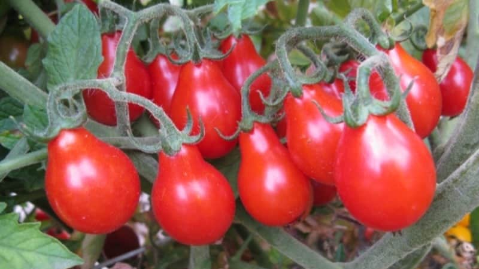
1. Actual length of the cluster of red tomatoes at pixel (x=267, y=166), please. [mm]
165 mm
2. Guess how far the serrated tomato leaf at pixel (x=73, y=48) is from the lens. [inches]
16.1 in
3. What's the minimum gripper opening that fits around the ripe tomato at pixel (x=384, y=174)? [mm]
34 mm
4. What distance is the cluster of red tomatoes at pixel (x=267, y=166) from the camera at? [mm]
381 mm
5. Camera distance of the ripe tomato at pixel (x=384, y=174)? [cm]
32.9 cm
